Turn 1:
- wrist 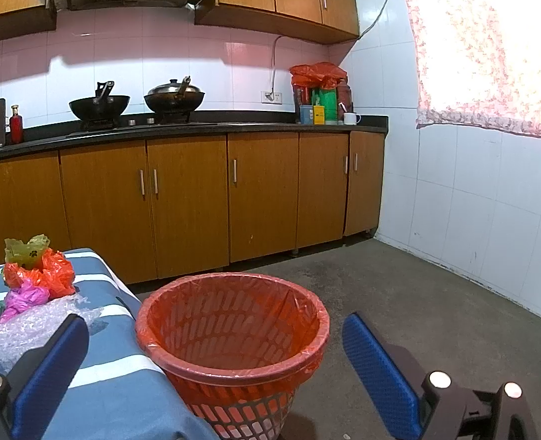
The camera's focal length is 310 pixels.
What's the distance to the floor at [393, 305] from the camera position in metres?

1.31 metres.

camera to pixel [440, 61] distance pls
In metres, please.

1.44 metres.

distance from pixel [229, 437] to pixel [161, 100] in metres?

1.45 metres.

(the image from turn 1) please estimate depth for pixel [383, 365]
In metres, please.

0.09 metres.

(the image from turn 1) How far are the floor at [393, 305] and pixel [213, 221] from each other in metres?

0.95 metres.

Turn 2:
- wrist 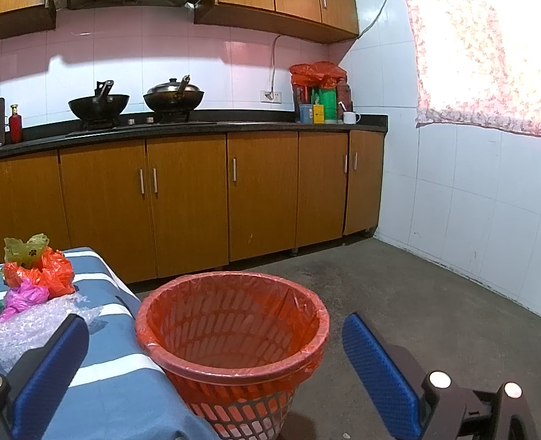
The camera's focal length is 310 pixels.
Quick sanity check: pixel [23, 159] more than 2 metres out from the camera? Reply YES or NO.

NO.

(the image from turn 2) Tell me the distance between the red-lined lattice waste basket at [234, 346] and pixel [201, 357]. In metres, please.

0.07 metres.

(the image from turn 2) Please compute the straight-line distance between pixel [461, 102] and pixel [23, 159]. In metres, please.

2.18 metres.

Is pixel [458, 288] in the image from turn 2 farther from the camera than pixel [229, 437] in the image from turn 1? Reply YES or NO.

YES.

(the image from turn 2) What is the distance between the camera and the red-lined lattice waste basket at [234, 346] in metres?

0.56 metres.

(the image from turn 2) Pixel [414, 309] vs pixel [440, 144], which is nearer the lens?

Pixel [414, 309].

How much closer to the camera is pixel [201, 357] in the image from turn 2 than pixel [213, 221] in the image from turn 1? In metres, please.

0.91 metres.

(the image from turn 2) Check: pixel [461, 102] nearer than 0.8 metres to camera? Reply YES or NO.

NO.

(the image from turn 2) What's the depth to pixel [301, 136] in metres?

1.58 metres.

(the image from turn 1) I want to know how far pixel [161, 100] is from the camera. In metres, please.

1.38 metres.

